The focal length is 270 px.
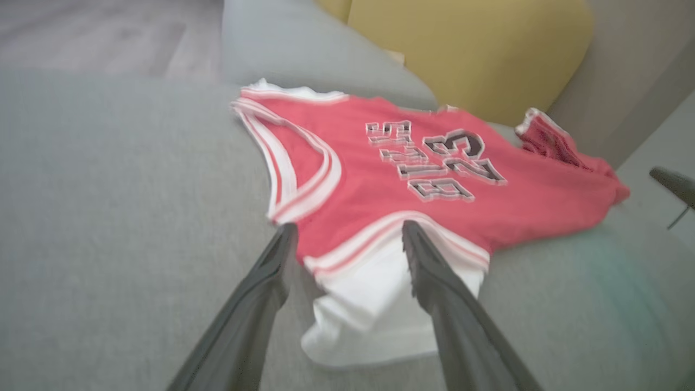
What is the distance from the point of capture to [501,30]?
644mm

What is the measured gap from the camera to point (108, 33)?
4.435 ft

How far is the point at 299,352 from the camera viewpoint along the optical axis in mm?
137

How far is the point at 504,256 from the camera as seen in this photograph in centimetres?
23.1

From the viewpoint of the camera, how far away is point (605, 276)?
0.857ft

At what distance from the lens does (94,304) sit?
0.124 metres

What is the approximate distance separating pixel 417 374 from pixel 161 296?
145 millimetres

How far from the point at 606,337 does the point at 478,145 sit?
0.784 feet

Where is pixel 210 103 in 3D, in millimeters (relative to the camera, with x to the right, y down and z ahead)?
(-153, -116, 292)

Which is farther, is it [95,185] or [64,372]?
[95,185]

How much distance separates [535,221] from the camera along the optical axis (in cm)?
25.3

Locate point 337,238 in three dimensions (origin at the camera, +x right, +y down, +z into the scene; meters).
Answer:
(-0.006, 0.020, 0.167)

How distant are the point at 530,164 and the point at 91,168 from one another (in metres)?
0.443

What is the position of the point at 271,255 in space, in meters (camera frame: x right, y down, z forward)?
(-0.025, 0.016, 0.087)

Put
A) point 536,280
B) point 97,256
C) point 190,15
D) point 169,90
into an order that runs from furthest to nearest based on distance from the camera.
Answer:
point 190,15 → point 169,90 → point 536,280 → point 97,256

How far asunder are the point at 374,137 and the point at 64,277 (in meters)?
0.280

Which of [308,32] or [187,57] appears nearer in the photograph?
[308,32]

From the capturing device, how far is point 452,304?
2.78 inches

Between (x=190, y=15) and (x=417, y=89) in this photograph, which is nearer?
(x=417, y=89)

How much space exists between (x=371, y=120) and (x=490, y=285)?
242 mm

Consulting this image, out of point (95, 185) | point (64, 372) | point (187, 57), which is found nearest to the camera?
point (64, 372)

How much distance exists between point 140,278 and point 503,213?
0.934ft

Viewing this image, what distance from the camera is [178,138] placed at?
229mm
